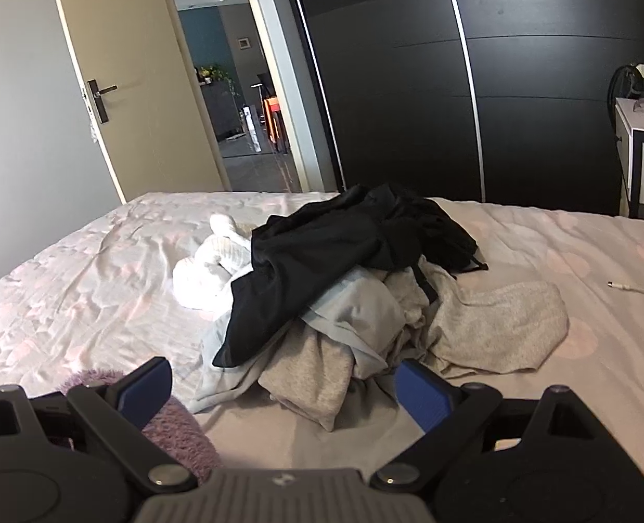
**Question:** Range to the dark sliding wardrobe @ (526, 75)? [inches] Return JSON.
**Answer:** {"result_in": 47.5}

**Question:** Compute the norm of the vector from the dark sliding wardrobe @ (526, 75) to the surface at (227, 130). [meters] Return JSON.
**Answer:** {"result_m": 4.030}

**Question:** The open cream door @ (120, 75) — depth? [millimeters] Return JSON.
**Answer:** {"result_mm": 1720}

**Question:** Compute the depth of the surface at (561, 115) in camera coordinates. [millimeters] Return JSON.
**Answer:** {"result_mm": 1205}

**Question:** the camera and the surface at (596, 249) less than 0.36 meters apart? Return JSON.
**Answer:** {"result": false}

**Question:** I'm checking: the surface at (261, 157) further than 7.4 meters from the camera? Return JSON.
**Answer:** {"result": false}

